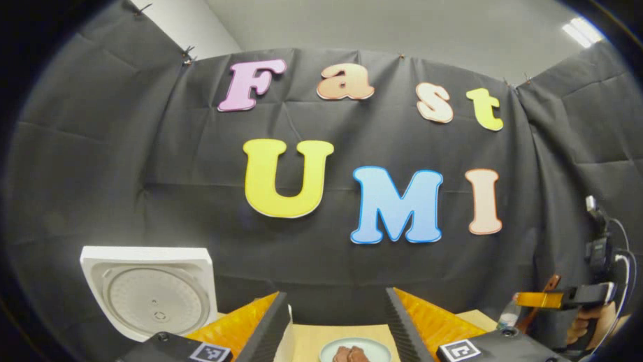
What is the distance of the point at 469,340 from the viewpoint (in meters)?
0.053

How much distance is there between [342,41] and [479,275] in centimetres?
270.2

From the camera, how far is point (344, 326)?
65.9 cm

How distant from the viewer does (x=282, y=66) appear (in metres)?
0.951

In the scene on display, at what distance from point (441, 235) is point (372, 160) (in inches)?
16.86

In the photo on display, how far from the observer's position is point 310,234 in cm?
78.5

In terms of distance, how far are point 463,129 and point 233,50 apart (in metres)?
2.580

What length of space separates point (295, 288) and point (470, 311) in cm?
76.6

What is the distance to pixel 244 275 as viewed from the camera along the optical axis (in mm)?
752

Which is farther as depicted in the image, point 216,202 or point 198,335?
point 216,202

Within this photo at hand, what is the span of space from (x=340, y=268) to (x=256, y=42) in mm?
2829

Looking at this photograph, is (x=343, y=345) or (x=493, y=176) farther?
(x=493, y=176)

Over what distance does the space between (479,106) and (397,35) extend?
1715 mm

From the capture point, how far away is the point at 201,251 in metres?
0.345

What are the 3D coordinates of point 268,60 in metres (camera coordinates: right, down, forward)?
(-0.273, -0.700, 0.963)

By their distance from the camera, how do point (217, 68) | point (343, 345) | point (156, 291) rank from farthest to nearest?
point (217, 68) > point (343, 345) > point (156, 291)

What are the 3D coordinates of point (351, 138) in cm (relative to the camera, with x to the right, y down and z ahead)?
(11.5, -19.0, 85.9)

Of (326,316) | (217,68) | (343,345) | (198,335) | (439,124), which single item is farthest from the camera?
(217,68)

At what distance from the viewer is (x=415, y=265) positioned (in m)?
0.733

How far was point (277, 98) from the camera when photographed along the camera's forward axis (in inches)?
36.27

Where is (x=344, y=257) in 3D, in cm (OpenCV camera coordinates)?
(8.1, 31.4, 76.2)

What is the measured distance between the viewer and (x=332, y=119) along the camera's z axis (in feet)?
2.904

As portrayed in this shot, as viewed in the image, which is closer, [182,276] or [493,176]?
[182,276]
